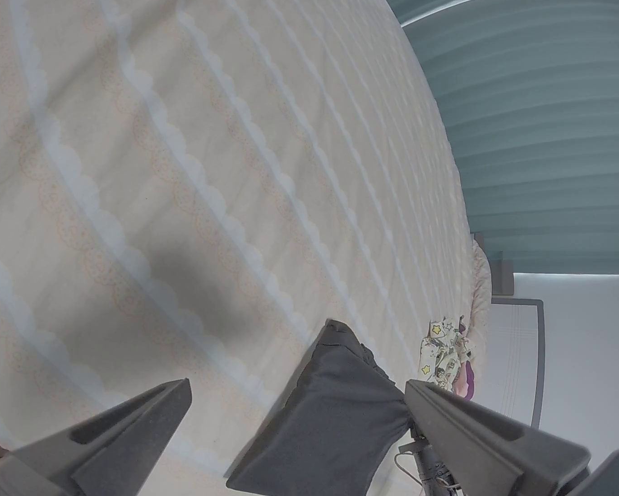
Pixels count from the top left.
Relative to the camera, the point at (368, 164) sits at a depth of 353mm.
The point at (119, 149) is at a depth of 120mm.
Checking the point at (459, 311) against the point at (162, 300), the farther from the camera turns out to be the point at (459, 311).
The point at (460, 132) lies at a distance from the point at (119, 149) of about 1603mm.
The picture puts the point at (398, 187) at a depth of 432mm.
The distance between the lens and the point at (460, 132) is 1190mm.
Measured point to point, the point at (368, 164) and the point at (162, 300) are 332mm apart.
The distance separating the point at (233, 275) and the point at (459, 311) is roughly 959mm.
